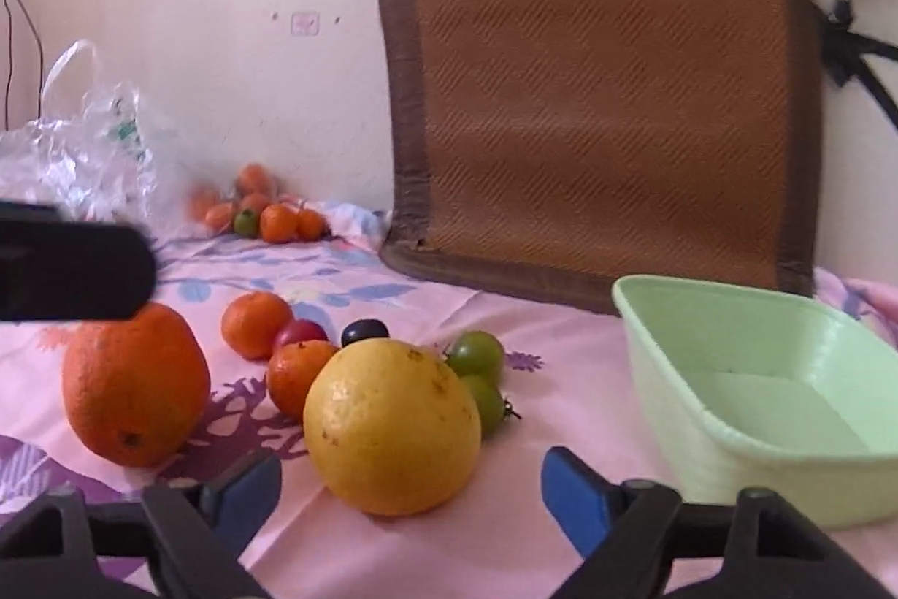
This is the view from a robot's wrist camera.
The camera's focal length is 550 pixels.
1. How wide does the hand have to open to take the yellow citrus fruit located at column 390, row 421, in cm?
Somewhere near 6.3 cm.
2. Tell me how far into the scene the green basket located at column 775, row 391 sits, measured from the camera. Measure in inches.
It's 10.9 in away.
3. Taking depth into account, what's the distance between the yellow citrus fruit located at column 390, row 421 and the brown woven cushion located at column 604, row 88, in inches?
They're about 14.3 in apart.
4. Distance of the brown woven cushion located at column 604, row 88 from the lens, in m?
0.400 m or so.
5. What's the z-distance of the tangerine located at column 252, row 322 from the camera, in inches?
The depth is 11.2 in.
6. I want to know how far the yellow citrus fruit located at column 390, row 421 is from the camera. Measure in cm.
I'd say 17.1 cm.
